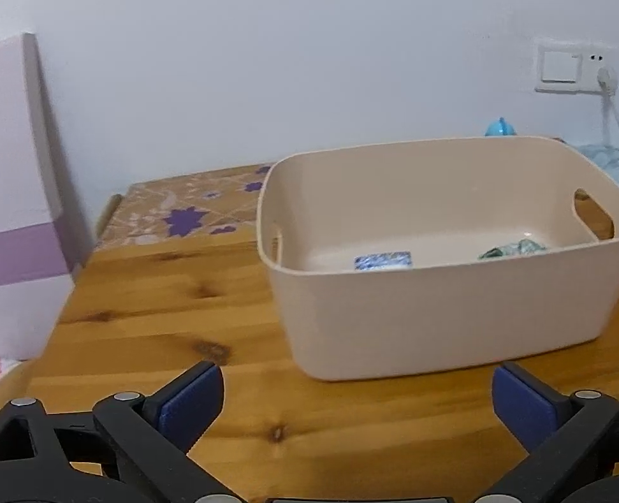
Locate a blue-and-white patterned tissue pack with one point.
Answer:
(382, 260)

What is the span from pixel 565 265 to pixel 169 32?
60.7 cm

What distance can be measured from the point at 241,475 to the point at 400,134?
1.910 ft

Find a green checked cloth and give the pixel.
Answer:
(513, 250)

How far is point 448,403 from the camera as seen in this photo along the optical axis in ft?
1.093

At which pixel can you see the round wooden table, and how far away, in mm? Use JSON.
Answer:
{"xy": [168, 308], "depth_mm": 469}

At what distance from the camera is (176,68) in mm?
656

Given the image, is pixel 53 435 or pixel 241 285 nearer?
pixel 53 435

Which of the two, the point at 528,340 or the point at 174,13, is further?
the point at 174,13

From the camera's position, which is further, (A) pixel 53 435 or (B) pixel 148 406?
(B) pixel 148 406

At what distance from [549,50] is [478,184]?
0.382m

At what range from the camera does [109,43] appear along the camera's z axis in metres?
0.623

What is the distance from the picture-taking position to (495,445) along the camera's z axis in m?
0.295

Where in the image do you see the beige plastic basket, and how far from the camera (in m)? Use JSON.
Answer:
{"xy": [449, 301], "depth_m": 0.295}

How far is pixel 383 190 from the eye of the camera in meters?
0.472

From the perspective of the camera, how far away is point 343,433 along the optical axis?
0.325m

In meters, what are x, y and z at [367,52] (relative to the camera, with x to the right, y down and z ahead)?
(0.081, -0.296, 0.660)

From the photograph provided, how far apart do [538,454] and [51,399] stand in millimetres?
426

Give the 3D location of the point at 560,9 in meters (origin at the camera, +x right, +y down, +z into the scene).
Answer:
(0.393, -0.394, 0.616)

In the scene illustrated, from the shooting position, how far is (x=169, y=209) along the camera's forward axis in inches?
25.86

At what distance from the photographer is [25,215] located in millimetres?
653
